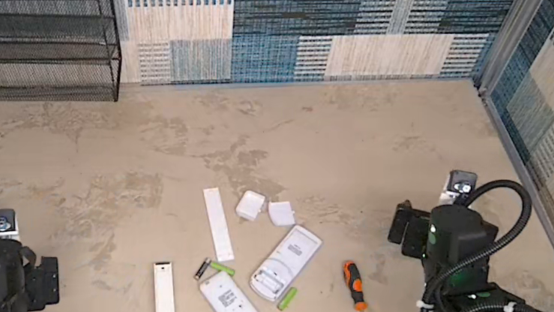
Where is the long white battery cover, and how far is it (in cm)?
(214, 202), 105.2 cm
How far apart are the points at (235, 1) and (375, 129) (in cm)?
39.3
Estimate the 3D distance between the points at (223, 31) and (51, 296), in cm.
64.3
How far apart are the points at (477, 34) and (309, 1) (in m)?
0.38
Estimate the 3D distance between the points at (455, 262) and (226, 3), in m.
0.66
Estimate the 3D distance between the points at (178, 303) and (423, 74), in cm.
77.4
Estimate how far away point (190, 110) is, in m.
1.21
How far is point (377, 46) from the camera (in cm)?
122.2
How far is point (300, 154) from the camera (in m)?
1.13
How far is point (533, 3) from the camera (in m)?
1.11
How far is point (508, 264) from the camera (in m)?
0.97
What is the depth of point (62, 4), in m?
1.12
